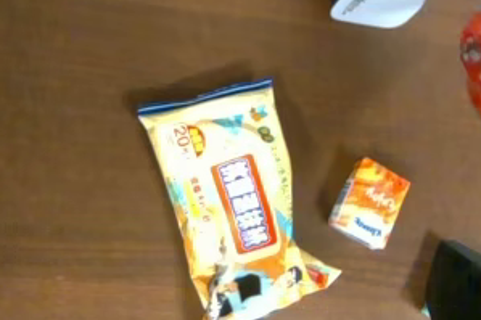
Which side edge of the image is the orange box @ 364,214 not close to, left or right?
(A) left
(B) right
(A) left
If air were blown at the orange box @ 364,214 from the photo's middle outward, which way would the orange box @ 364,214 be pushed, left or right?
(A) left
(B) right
(B) right
